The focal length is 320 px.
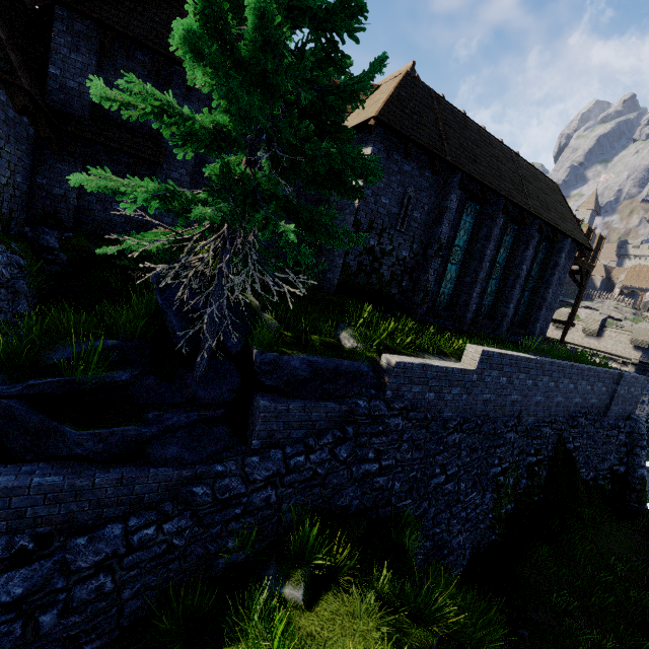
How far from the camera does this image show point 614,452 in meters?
14.9

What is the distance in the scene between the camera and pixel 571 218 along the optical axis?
18.0m

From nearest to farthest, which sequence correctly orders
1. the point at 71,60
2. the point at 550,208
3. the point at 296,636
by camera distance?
the point at 296,636 < the point at 71,60 < the point at 550,208

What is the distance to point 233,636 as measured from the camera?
4.27 metres

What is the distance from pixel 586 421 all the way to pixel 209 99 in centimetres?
1880

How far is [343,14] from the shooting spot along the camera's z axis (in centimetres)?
517

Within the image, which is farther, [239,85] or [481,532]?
[481,532]

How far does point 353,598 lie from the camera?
17.7 ft

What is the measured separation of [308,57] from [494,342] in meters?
13.7

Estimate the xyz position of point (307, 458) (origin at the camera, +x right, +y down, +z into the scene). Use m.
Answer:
(-0.34, 2.74, 6.62)

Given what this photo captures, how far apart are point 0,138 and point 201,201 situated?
6302 mm

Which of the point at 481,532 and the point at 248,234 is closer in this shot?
the point at 248,234

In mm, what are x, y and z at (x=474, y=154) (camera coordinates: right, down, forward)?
(6169, -7005, 13383)

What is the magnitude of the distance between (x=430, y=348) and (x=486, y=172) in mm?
8984

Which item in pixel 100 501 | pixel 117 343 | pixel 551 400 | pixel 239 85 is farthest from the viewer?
pixel 551 400

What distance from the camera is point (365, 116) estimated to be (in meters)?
11.0

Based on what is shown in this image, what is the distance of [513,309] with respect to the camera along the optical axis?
16.3 meters

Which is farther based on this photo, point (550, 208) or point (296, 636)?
point (550, 208)

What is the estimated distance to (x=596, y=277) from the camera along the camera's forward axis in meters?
73.2

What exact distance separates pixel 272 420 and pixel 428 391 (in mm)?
4171

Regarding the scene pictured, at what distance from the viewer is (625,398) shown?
14.8 meters

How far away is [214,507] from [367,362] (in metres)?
4.22

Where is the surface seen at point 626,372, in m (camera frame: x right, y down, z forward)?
(13.99, 2.23, 15.05)
